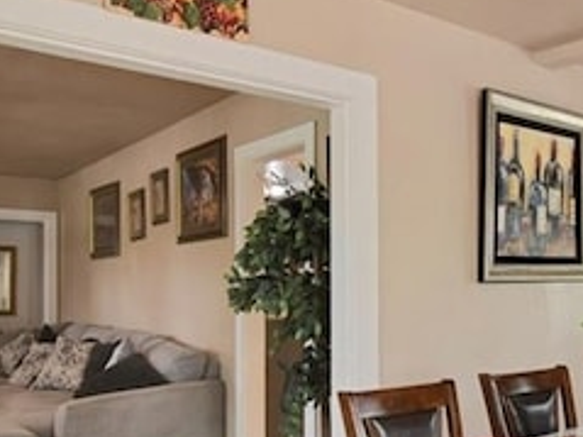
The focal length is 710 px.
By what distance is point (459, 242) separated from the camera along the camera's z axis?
10.8ft

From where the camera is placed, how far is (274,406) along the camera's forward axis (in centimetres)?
462

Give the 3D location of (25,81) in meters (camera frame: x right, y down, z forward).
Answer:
(-1.54, -0.79, 4.68)

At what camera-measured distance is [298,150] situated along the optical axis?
160 inches

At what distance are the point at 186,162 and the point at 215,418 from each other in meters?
1.82

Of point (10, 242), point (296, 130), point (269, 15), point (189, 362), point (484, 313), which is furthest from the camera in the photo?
point (10, 242)

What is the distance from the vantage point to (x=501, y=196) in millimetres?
3405

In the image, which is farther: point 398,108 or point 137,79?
point 137,79

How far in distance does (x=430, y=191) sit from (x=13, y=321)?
20.2 feet

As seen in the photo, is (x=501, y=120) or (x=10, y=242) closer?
(x=501, y=120)

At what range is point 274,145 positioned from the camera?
13.7ft

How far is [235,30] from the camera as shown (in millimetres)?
2711

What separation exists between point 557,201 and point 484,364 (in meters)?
1.01

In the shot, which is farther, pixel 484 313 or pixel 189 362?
pixel 189 362

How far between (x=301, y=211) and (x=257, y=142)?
3.27 ft

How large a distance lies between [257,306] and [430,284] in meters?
0.88

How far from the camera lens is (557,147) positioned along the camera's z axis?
369 cm

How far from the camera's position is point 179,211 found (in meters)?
5.39

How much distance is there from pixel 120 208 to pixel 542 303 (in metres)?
4.09

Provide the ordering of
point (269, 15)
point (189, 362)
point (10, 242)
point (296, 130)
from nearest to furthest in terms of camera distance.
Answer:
point (269, 15) → point (296, 130) → point (189, 362) → point (10, 242)

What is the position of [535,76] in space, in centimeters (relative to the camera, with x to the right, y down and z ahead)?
(130, -74, 366)

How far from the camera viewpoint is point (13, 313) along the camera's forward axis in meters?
8.13

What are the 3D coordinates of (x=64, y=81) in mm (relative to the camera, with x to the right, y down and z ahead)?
(-1303, -789, 4622)
